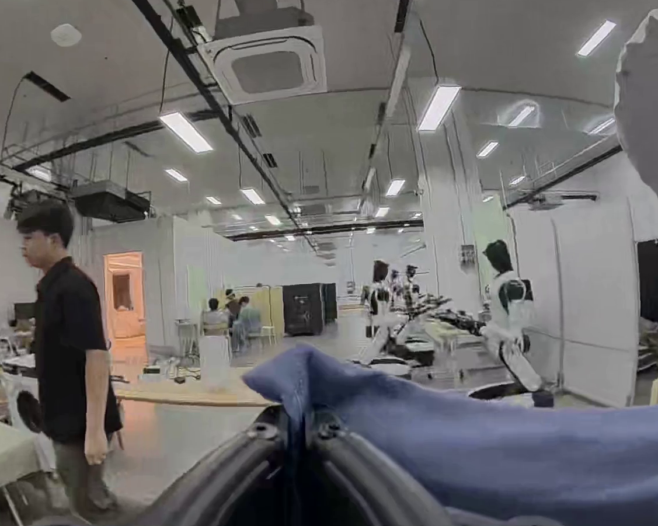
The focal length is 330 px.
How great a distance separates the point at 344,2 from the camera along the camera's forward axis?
373.1 cm

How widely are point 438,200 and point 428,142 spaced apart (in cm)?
114.1

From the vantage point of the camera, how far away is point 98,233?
6621 millimetres

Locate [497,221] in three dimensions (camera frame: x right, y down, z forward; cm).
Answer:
(191.8, -46.5, 347.4)

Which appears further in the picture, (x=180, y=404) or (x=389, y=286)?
(x=389, y=286)

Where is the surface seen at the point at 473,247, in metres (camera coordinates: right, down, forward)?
(2.560, -0.277, 5.559)

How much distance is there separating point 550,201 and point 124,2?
1126.2 centimetres

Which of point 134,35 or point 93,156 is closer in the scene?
point 134,35

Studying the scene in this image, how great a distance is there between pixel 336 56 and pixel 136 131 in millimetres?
3450

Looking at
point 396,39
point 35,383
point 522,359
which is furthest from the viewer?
point 396,39

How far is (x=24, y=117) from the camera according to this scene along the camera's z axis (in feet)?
14.673

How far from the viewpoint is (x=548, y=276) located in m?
3.082

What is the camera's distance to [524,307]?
219.1 centimetres

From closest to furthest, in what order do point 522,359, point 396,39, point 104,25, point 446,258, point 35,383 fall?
1. point 35,383
2. point 522,359
3. point 104,25
4. point 396,39
5. point 446,258

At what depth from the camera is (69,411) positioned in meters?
0.817

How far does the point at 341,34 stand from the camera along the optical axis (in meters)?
4.411

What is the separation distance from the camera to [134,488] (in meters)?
1.639

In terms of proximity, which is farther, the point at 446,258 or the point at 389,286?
the point at 446,258

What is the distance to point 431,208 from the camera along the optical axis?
227.86 inches

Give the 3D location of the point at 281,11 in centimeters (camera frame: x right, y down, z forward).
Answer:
(-34.1, -208.9, 222.5)

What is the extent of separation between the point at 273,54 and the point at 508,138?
7.446 metres

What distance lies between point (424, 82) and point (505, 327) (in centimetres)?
522.2

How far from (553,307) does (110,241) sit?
8335mm
